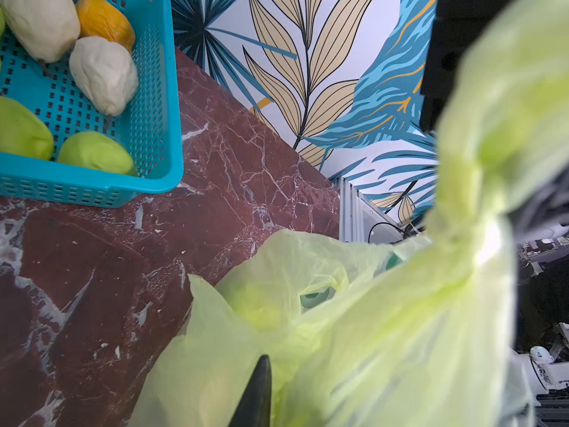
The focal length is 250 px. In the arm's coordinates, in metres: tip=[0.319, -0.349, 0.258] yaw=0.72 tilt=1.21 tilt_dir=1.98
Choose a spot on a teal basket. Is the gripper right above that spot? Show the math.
Teal basket: at (148, 142)
Spot straight below the gripper: (142, 399)
Error right in the image: about -0.084 m (measured parallel to the ground, though from here the point appears right of the landing spot)
Error up in the image: about 0.240 m
Image right, in the arm's axes = (cos(yaw), sin(yaw)) = (cos(0.72), sin(0.72)) = (0.752, 0.659)
Image up, in the arm's axes = (-sin(yaw), cos(yaw)) = (-0.659, 0.752)
Move = error right * image right + error up * image up = -0.084 * (0.752, 0.659) + 0.240 * (-0.659, 0.752) = (-0.221, 0.125) m
Target = tip + move = (0.319, -0.349) + (-0.221, 0.125) = (0.098, -0.224) m
Length of the move = sqrt((-0.221)^2 + 0.125^2) = 0.254 m
Lined up (within 0.02 m)? 0.254 >= 0.02, so no
